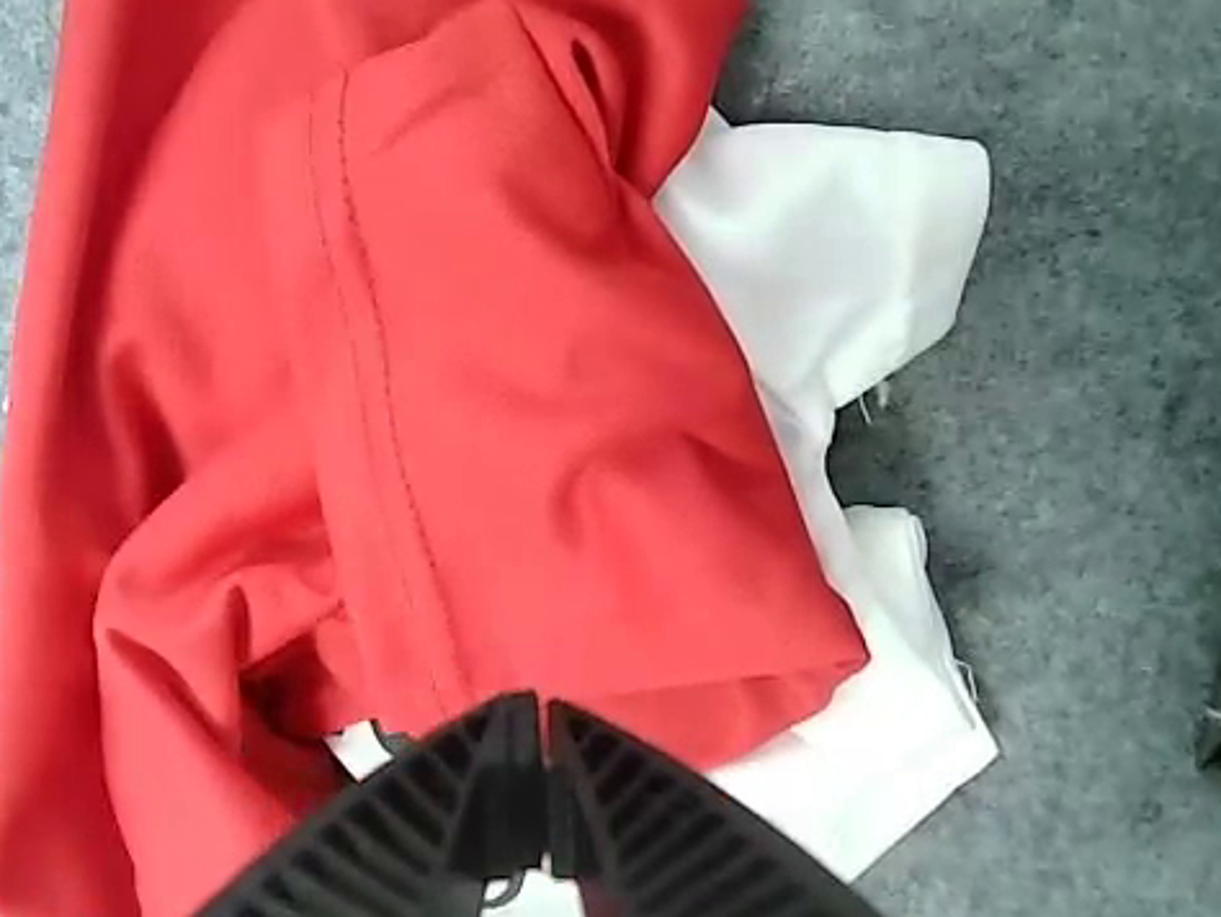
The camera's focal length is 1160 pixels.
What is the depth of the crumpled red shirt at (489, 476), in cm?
19.6
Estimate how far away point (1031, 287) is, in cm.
23.9
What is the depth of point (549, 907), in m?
0.245
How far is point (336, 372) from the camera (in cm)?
19.0
